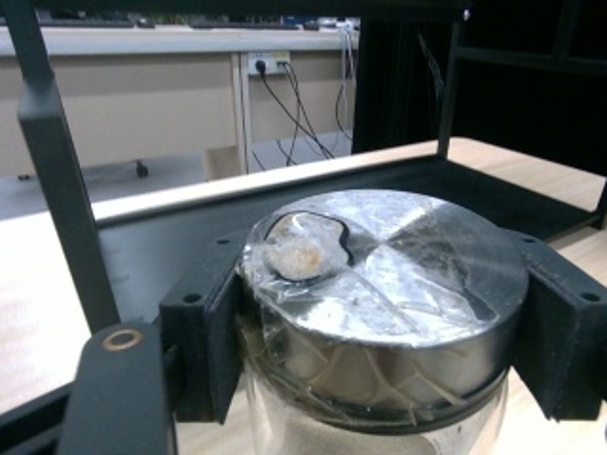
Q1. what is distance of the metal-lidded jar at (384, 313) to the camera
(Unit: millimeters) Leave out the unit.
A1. 69

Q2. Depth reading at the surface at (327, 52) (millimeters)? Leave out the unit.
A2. 1667

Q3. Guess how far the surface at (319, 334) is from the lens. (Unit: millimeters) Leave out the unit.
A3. 66

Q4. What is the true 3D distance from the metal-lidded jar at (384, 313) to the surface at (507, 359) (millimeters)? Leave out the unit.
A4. 27

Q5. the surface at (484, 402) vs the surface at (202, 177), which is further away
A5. surface at (202, 177)

